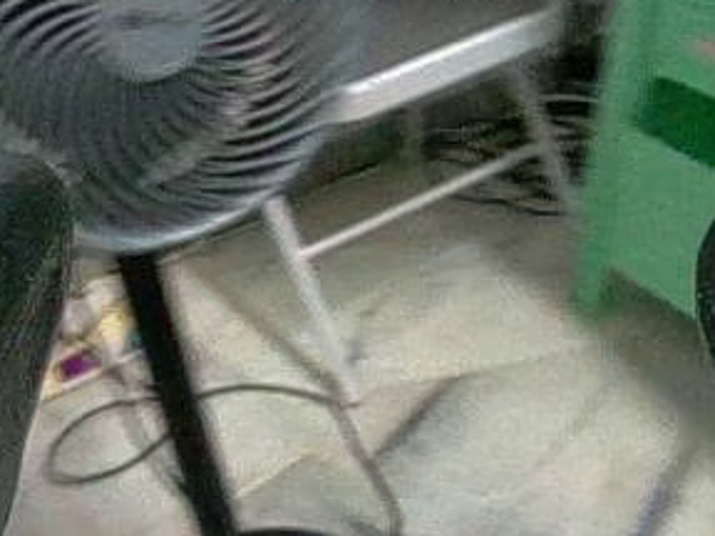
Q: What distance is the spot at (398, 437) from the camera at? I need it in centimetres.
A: Roughly 114 centimeters
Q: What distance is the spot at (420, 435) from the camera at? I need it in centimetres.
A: Roughly 114 centimeters
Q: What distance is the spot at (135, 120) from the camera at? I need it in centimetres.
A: Roughly 53 centimeters
